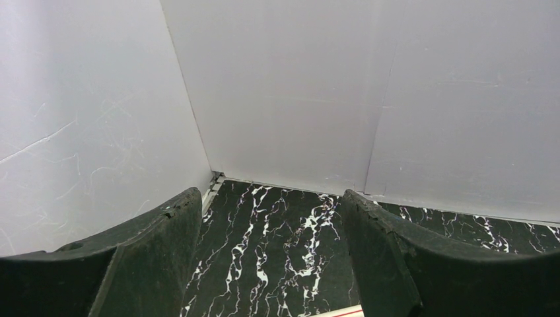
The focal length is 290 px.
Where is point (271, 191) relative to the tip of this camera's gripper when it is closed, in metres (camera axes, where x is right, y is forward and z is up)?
(-0.007, 0.547, -0.056)

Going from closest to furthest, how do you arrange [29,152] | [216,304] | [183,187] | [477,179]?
[29,152], [216,304], [477,179], [183,187]

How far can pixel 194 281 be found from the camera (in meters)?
0.533

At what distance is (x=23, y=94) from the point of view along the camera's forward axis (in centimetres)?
32.1

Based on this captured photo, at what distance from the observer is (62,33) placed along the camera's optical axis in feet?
1.154

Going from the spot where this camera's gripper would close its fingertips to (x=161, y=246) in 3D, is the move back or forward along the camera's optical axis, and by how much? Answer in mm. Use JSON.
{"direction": "back", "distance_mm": 52}

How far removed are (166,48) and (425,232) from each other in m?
0.570

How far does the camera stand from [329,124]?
577 mm

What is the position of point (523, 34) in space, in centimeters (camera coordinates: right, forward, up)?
(35.0, 39.8, 18.0)

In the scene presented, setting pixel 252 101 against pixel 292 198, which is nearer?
pixel 252 101

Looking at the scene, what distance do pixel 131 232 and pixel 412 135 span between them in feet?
1.804

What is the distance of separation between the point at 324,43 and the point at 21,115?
431 millimetres

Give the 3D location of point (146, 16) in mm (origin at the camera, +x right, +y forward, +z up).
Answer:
(-219, 481, 246)

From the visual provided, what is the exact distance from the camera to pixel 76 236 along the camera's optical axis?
41.0 centimetres

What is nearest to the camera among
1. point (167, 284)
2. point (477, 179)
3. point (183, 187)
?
point (167, 284)

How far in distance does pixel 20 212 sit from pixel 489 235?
2.503 ft

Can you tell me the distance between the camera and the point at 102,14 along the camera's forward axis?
0.402m

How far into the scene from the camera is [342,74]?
1.656 ft

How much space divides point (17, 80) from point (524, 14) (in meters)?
0.639

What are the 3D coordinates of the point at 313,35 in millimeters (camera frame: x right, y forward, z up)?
(65, 477, 211)

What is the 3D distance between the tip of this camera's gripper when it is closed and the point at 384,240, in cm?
6.9

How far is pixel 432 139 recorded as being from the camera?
0.533m

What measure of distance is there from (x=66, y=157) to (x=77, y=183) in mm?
43

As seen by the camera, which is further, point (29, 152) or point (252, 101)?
point (252, 101)

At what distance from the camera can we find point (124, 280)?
0.074 metres

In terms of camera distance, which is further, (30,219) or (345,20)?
(345,20)

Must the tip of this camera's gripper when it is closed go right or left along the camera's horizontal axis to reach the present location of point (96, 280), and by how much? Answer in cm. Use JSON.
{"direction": "left", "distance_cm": 3.7}
